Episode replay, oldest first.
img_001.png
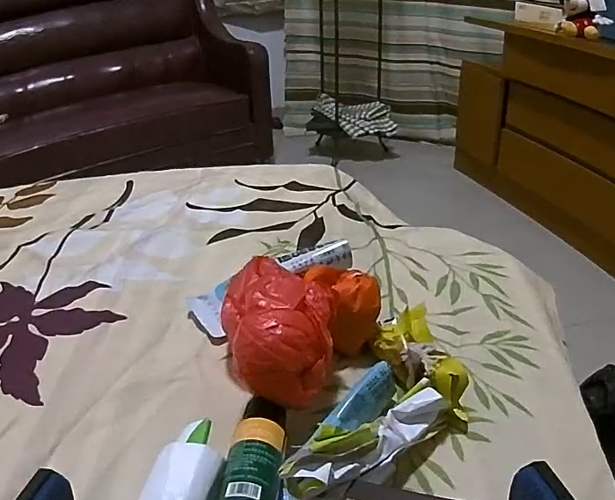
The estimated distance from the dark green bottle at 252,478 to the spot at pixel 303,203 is 1.1 ft.
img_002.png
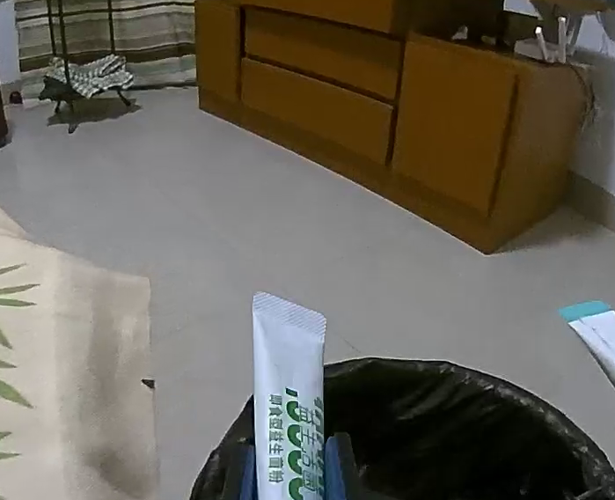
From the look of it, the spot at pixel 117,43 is 7.0 ft from the camera.
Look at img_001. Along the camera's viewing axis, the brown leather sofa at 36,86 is 6.7 ft out.
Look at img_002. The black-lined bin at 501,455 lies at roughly 1.0 ft from the camera.
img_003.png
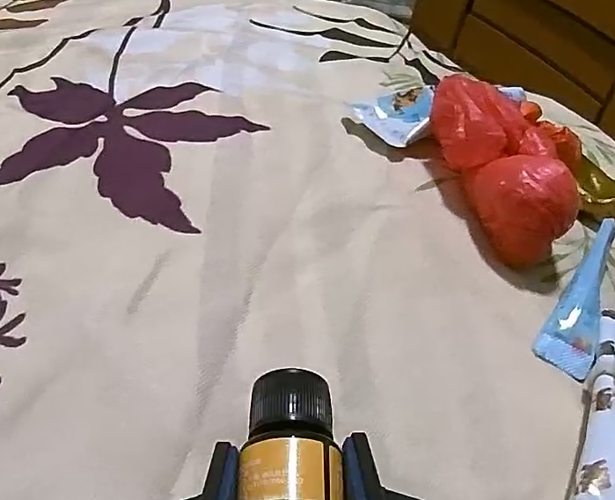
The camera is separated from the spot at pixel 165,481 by 0.4 ft.
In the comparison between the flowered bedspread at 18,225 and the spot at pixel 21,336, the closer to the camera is the spot at pixel 21,336.
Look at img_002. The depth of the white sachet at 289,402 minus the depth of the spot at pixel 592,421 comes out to -2.6 ft.
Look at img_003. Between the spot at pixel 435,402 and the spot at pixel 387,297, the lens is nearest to the spot at pixel 435,402.
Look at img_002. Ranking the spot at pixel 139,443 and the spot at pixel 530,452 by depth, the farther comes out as the spot at pixel 530,452.
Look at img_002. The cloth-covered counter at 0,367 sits 0.6 ft from the camera.
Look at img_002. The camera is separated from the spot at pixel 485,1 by 4.5 ft.
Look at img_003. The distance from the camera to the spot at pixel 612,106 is 4.5 ft.
